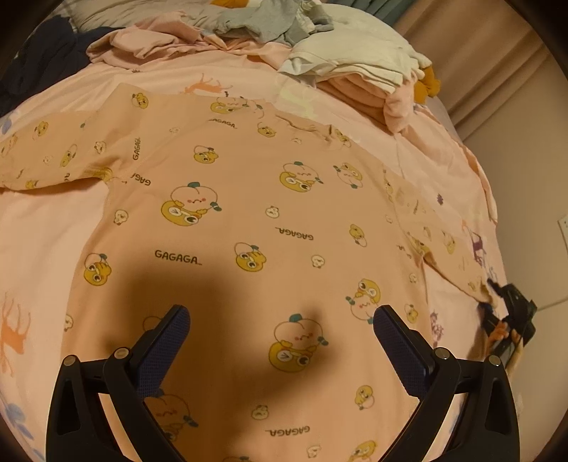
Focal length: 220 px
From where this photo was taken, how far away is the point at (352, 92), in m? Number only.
0.348
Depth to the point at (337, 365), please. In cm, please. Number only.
15.1
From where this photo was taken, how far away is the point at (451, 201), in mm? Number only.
393
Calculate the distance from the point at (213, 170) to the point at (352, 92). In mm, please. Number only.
354
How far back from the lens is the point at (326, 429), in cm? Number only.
12.3
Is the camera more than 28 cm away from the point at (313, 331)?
no
